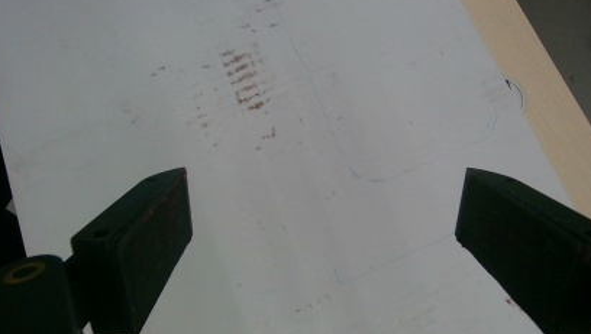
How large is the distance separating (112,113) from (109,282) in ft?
0.964

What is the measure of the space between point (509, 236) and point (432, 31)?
336 millimetres

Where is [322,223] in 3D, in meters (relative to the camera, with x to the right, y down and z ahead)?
(0.025, 0.053, 0.299)

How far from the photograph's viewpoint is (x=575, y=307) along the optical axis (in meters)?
0.064

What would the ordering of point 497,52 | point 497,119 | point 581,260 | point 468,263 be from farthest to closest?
point 497,52 > point 497,119 > point 468,263 > point 581,260

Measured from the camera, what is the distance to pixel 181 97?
314 mm

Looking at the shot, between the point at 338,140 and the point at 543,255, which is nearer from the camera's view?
the point at 543,255

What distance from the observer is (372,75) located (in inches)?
13.13

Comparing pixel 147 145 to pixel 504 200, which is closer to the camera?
pixel 504 200

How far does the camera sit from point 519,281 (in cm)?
7.6

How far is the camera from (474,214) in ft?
0.301

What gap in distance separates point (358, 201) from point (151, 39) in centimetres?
26.9

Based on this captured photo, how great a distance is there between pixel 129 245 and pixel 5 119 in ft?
1.130

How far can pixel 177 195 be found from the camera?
8.8 centimetres

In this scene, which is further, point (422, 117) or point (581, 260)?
point (422, 117)

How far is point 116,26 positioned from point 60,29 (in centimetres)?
5.6

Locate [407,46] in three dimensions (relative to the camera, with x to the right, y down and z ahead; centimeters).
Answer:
(12.3, -13.2, 34.4)

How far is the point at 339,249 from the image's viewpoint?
29.5cm

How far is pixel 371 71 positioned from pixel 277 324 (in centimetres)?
26.6

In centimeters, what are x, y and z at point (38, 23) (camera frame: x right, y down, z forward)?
(-26.5, -14.8, 32.0)

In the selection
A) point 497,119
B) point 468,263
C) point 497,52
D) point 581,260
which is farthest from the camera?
point 497,52

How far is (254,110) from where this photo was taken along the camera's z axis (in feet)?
1.038

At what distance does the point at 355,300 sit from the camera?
0.287m
